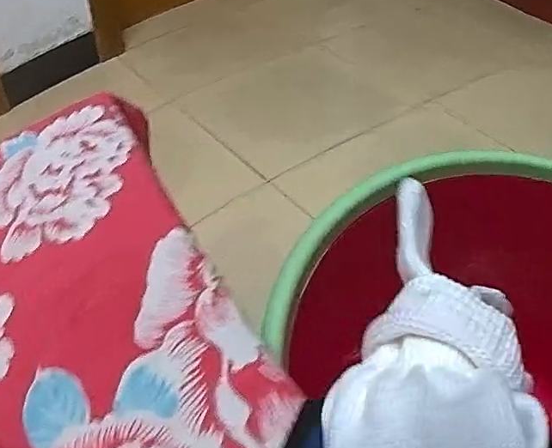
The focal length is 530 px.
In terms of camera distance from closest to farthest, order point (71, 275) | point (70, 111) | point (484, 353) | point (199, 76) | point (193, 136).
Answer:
point (484, 353)
point (71, 275)
point (70, 111)
point (193, 136)
point (199, 76)

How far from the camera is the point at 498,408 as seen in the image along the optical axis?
0.256ft

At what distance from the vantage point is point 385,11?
1.82 metres

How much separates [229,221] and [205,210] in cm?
7.0

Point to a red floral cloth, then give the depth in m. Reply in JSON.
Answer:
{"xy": [6, 297], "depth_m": 0.239}

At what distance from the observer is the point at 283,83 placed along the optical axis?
1472mm

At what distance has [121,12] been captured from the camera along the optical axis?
1908 mm

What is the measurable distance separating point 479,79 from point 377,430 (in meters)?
1.52

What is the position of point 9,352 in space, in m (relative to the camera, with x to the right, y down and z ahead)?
(-0.126, 0.052, 0.215)

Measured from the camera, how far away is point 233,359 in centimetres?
19.8

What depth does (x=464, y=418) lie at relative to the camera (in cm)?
7.7

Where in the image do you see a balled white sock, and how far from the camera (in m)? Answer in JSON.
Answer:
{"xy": [436, 443], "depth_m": 0.076}

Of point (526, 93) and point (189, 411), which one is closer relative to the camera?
point (189, 411)

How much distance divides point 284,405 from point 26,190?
0.22 m

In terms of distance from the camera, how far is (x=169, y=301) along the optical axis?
0.22 metres

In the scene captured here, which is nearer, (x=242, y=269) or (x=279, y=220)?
(x=242, y=269)

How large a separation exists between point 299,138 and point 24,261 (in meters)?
1.04

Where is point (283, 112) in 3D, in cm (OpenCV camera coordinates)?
(1.1, -28.9, 135.8)

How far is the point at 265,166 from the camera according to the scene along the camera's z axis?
1.19m
